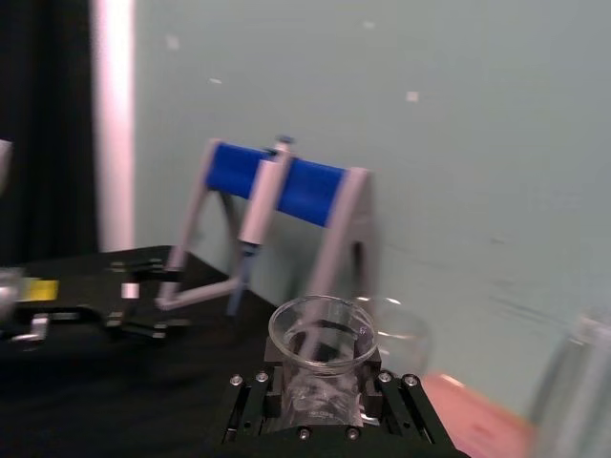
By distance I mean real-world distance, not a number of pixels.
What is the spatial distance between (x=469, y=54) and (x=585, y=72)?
4.31 inches

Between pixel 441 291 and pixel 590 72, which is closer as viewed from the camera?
pixel 590 72

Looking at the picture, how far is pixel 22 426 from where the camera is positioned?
1.173ft

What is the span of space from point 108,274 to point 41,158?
2.221ft

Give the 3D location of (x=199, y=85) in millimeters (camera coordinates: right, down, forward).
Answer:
(-214, -296, 770)

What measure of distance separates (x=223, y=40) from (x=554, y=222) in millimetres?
621

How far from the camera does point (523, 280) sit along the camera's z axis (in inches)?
14.95

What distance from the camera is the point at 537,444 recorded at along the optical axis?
375 mm

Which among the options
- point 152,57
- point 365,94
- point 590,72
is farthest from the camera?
point 152,57

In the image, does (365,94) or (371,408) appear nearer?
(371,408)

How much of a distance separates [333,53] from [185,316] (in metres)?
0.447

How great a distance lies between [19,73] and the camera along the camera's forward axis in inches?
31.94

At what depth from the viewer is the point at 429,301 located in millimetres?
457

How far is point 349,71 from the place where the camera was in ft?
1.655

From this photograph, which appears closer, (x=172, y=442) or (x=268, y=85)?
(x=172, y=442)

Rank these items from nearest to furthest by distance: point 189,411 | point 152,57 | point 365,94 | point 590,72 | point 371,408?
point 371,408
point 590,72
point 189,411
point 365,94
point 152,57

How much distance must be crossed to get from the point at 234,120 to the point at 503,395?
595 millimetres

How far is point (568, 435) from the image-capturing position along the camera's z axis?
0.362 m

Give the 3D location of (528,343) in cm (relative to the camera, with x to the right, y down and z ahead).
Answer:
(23.1, 11.7, 38.2)

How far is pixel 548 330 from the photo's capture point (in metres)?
0.369

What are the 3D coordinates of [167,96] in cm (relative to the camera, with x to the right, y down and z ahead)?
(-31.6, -30.9, 87.3)

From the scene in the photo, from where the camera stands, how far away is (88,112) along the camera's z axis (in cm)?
93.2

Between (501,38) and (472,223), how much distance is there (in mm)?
189
